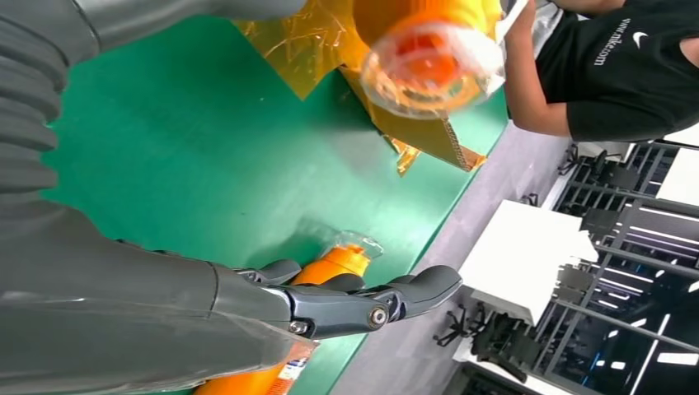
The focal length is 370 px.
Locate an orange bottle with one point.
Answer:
(334, 263)

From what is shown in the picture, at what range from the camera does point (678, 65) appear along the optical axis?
483 mm

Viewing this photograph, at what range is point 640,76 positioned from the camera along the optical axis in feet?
1.644
